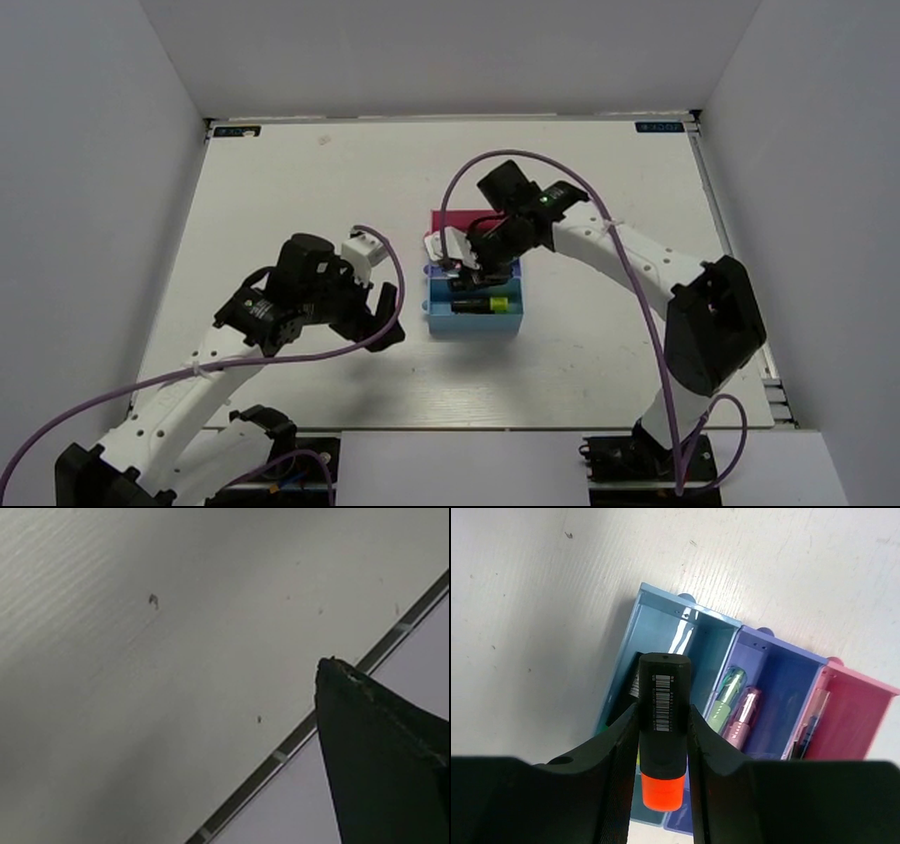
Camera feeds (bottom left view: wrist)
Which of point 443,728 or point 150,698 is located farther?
point 150,698

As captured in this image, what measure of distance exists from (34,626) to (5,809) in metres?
0.081

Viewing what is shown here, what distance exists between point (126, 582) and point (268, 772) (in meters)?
0.121

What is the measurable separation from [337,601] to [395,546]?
0.045m

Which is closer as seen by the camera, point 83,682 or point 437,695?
point 83,682

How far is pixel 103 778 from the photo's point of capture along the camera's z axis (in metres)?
0.292

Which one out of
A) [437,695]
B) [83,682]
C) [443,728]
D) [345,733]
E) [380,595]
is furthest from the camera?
[437,695]

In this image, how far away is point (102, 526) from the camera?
10.52 inches

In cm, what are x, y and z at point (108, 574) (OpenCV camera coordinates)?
(-5.1, -4.5, 27.3)

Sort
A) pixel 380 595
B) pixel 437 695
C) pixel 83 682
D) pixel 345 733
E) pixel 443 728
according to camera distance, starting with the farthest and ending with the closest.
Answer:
pixel 437 695 → pixel 380 595 → pixel 83 682 → pixel 345 733 → pixel 443 728

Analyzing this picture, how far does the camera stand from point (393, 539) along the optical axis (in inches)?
13.02

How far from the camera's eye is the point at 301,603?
31.6 cm

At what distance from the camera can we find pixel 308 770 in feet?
1.096

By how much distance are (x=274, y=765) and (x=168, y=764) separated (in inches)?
2.25

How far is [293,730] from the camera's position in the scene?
1.080ft

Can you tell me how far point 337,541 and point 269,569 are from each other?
1.59 inches

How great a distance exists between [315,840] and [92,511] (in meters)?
0.203

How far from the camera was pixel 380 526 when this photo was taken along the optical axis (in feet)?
1.069

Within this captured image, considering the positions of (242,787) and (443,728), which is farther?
(242,787)

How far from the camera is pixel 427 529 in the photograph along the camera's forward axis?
338mm

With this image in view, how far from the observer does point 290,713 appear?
326 millimetres

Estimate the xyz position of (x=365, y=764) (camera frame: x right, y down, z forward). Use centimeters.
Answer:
(2.5, 1.5, 11.6)

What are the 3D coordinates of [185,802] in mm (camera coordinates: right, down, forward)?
(-19, 60, 312)
